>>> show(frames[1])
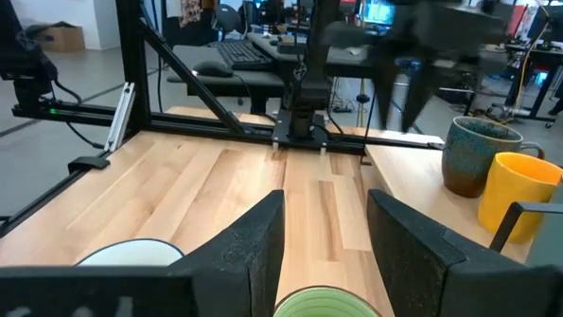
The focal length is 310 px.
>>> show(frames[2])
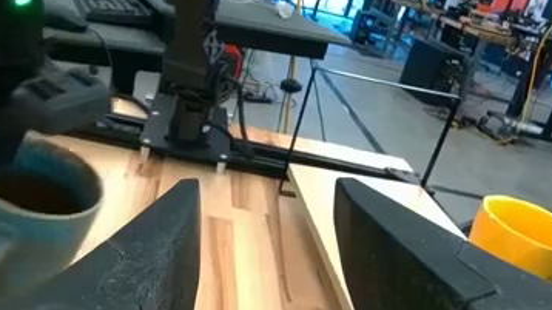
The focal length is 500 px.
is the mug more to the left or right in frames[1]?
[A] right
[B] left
A
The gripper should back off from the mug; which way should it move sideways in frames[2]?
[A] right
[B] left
A
